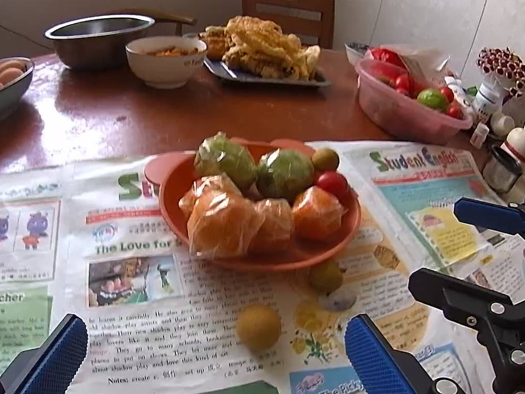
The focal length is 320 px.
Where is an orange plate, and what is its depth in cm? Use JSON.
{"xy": [172, 172], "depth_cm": 24.1}
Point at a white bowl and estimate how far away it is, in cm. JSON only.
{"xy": [158, 71], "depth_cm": 37.8}
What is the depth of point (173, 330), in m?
0.185
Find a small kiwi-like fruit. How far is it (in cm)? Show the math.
Position in the image: (259, 321)
Edge pixels: (242, 310), (275, 343)
Size in pixels = √((275 - 242)² + (343 - 310)²) = 47 px
Physical size ≈ 2.6 cm
Depth = focal length · physical size / size in pixels = 320 · 2.6 / 47 = 17.7 cm
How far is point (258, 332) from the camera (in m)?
0.168
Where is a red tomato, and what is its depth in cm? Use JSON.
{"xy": [332, 182], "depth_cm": 24.3}
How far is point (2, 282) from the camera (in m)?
0.188
